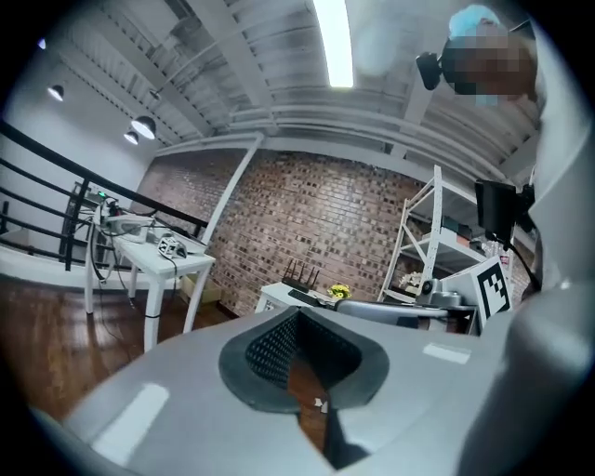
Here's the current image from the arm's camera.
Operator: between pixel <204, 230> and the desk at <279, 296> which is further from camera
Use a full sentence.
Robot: Checking pixel <204, 230> against the desk at <279, 296>, the farther from the camera turns out to be pixel <204, 230>.
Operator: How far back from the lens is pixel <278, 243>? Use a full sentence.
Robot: The range from the camera to pixel <278, 243> is 1.55 meters.
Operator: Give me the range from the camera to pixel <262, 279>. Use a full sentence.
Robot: Relative to the camera, pixel <262, 279> sits at a depth of 1.50 meters.
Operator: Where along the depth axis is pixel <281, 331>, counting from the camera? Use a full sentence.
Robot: From the look of it, pixel <281, 331> is 0.08 meters from the camera.
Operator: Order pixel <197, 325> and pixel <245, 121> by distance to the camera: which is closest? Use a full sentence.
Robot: Of pixel <197, 325> and pixel <245, 121>, the one in front from the camera's view is pixel <197, 325>.
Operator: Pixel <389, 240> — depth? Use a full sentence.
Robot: The camera sees pixel <389, 240> at a depth of 1.28 meters.
